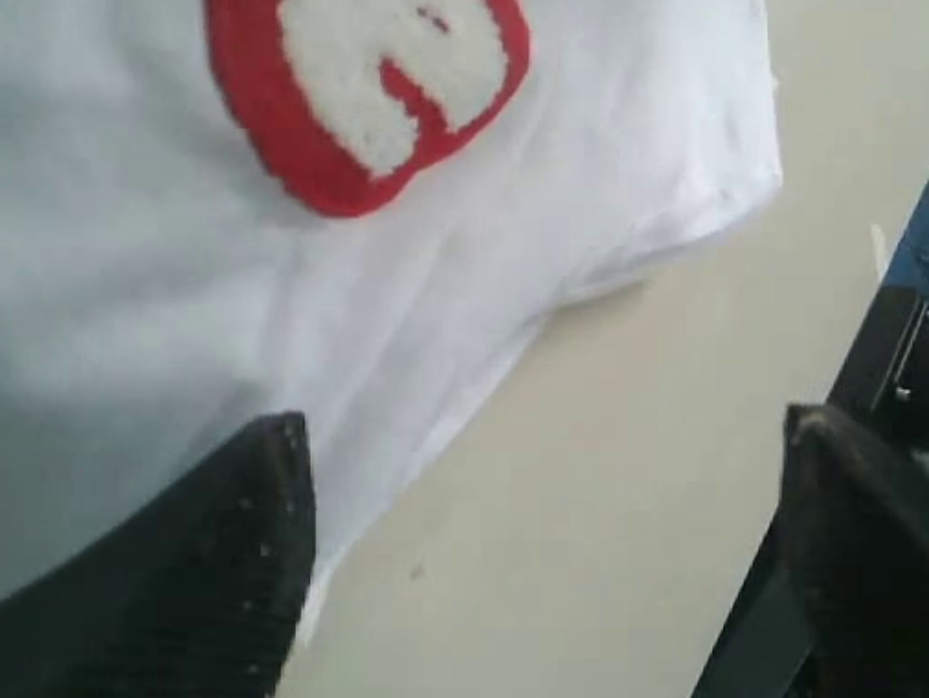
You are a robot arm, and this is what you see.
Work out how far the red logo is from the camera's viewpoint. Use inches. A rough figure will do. The camera depth at the red logo is 7 inches.
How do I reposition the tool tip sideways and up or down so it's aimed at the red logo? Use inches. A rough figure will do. For a straight-on approach to the red logo, shift the end effector 1 inch to the left and 2 inches up.
